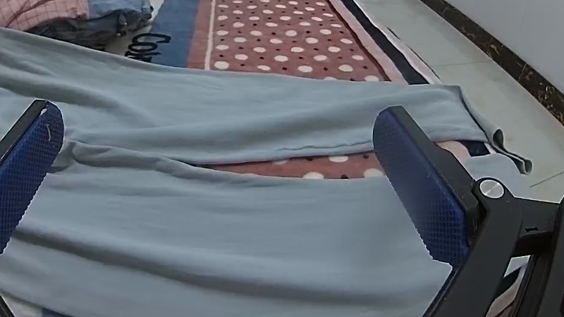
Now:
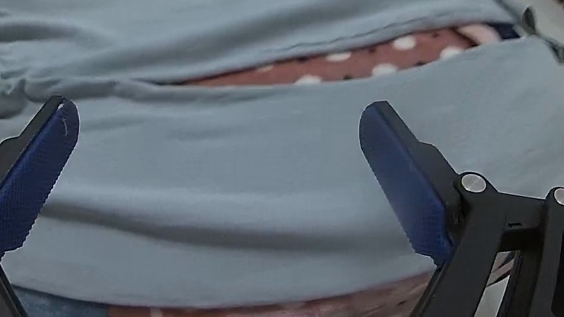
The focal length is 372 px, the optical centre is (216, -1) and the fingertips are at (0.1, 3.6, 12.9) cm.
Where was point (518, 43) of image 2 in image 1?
[485, 159]
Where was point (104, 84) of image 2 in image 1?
[147, 159]
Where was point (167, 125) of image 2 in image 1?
[200, 199]
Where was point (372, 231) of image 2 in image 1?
[356, 290]
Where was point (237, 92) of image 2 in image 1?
[257, 179]
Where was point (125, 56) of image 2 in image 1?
[163, 137]
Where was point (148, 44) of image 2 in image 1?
[184, 130]
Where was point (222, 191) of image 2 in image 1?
[243, 253]
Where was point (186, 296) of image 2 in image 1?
out of view
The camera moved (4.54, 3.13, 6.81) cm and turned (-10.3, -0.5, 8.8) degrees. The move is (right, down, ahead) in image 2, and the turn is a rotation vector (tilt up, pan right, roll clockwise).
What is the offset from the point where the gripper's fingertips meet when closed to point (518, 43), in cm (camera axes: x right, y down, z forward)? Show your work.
Same point in image 1: (485, 159)
Lens distortion: too large to triangulate
Depth ≈ 23.1 cm
Right of the camera ≈ 25.0 cm
Down from the camera ≈ 3.7 cm
Offset = (right, down, depth) - fingertips = (25.0, 3.7, 23.1) - (0.1, 3.6, 12.9) = (24.9, 0.1, 10.2) cm
Would closing now pinch that exact spot? no
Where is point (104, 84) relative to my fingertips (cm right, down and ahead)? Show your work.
Same point in image 1: (147, 159)
Lens distortion: large, but it has little effect on this depth
Corrected for the turn = (147, 159) rotated by (10.3, 0.5, -8.8) degrees = (173, 92)
Disparity in x = 173 - 104 = 69 px
Pixels from centre = 173 - 216 = -43 px
Depth = (focal length · move right - pixels from centre · move ahead) / disparity = (372 · 4.54 - (-43) · 6.81) / 69 = (1688.88 - (-292.83)) / 69 = 1981.71 / 69 = 28.7 cm
Right of the camera ≈ -9.1 cm
Down from the camera ≈ 6.9 cm
Offset = (right, down, depth) - fingertips = (-9.1, 6.9, 28.7) - (0.1, 3.6, 12.9) = (-9.2, 3.3, 15.8) cm
Would closing now pinch that exact spot? no
